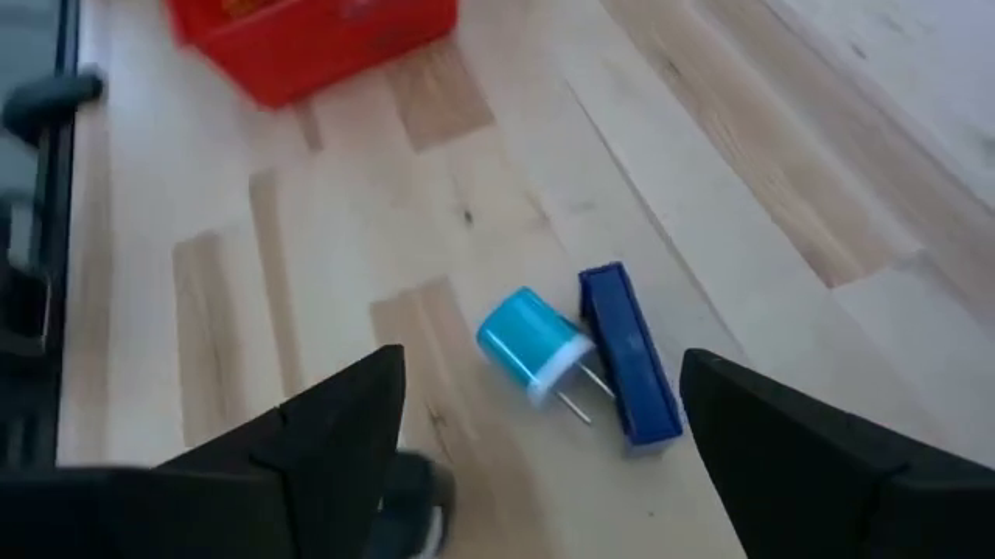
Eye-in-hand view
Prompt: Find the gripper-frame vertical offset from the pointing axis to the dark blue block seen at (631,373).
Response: down: 2.9 cm

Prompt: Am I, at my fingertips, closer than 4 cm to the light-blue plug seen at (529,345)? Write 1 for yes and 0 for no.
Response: 0

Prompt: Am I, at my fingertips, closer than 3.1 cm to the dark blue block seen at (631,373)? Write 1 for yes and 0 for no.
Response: 0

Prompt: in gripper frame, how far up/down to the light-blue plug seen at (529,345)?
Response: down: 2.6 cm

